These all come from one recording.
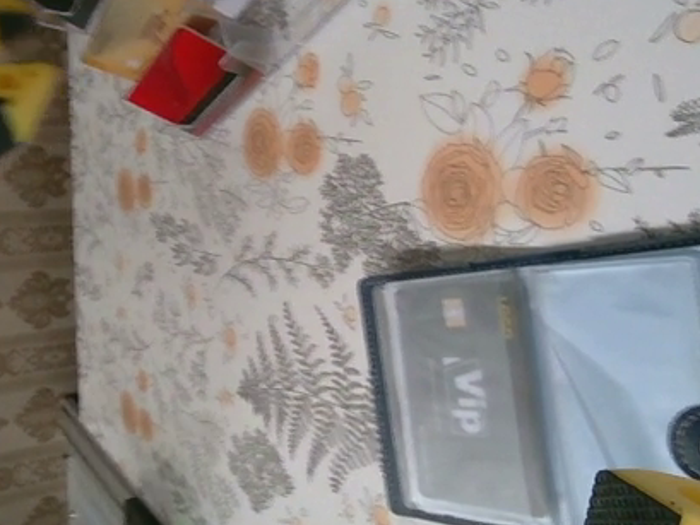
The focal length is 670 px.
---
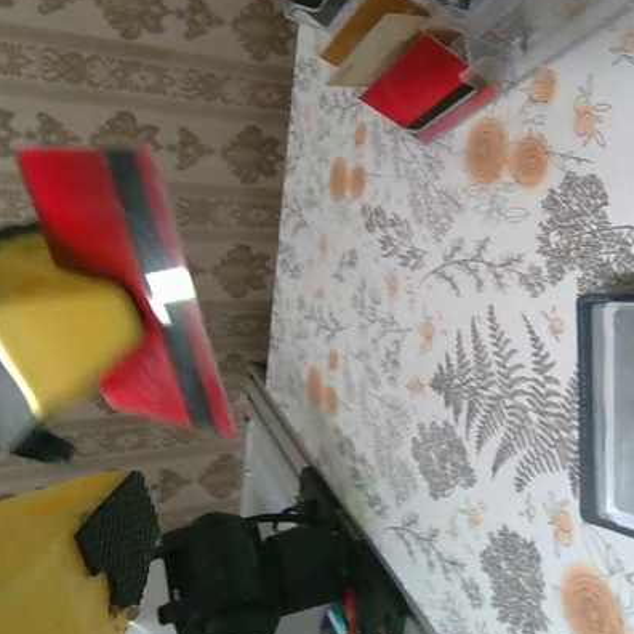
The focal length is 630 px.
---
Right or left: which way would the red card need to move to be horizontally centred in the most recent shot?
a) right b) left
b
